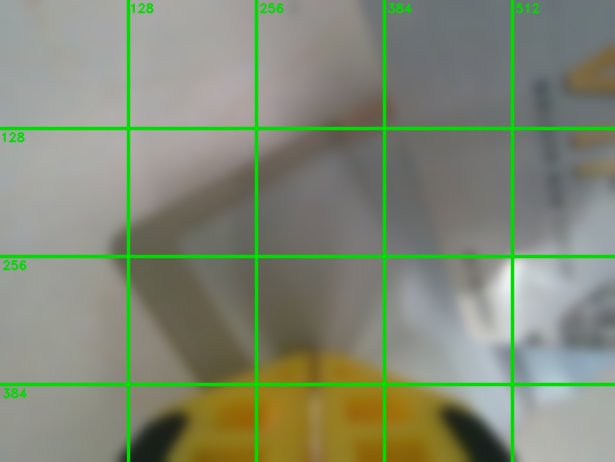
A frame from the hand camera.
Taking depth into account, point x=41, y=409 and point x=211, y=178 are 65 mm apart.
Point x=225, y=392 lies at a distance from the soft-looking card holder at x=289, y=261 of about 34 mm.
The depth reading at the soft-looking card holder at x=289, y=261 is 94 mm.
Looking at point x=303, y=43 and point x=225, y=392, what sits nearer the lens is point x=225, y=392.
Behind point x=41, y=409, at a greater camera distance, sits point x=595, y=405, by 41 mm.
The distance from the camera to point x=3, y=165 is 79 mm.
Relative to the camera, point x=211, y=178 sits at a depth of 90 mm.
